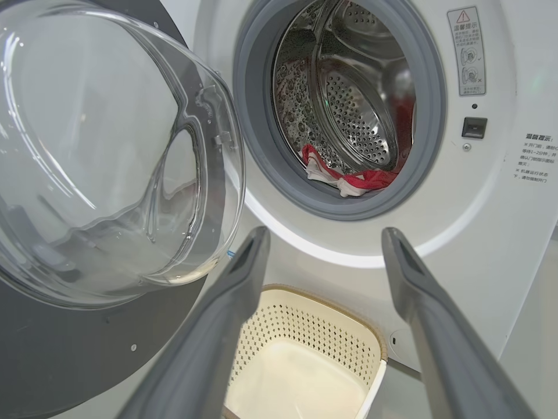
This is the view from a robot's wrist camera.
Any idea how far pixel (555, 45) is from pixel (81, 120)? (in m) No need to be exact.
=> Somewhere around 0.37m.
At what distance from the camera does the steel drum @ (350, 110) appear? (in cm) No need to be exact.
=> 74cm from the camera.
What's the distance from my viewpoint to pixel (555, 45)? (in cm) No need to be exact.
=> Approximately 20cm.
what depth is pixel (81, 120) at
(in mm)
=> About 236mm from the camera.
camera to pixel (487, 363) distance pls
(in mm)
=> It's roughly 55mm from the lens.
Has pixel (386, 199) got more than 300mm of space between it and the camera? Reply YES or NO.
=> YES
